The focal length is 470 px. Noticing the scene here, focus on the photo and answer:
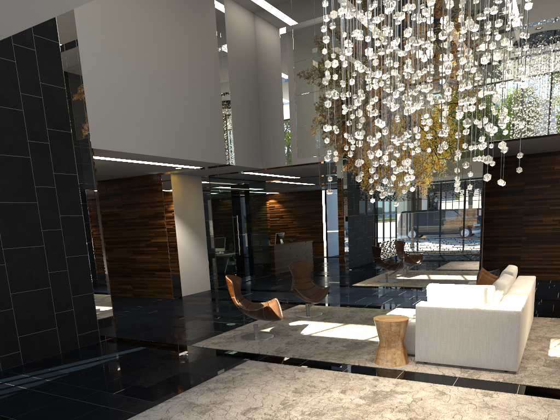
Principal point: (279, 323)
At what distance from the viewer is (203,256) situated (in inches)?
463

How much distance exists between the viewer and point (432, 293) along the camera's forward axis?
17.1ft

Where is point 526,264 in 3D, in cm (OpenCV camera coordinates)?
(572, -136, 1092)

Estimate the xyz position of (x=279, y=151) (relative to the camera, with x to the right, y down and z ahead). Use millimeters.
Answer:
(-18, -3757, 10297)

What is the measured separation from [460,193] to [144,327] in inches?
242

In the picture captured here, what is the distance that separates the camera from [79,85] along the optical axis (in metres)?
6.55

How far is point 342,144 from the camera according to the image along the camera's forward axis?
8.62 metres

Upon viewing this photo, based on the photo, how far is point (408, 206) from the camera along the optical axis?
325 inches

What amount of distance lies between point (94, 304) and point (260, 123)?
5810 mm

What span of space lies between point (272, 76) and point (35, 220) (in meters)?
6.28

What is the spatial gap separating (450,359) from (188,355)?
319cm

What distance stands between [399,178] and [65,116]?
532 centimetres

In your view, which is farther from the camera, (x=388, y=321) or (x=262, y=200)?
(x=262, y=200)

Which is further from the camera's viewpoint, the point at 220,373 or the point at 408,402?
the point at 220,373

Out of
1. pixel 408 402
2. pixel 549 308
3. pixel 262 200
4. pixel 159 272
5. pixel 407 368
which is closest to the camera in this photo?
pixel 408 402

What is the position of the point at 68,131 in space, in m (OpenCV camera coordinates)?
(-2.89, -2.62, 6.45)

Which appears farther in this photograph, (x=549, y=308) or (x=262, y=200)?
(x=262, y=200)

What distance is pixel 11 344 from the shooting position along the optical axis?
596 centimetres

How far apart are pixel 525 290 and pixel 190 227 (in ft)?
25.8

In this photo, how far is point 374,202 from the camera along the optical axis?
854 cm

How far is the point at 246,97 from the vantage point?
989cm

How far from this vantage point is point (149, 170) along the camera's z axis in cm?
978

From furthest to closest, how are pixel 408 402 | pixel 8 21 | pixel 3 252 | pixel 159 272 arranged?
pixel 159 272, pixel 3 252, pixel 408 402, pixel 8 21
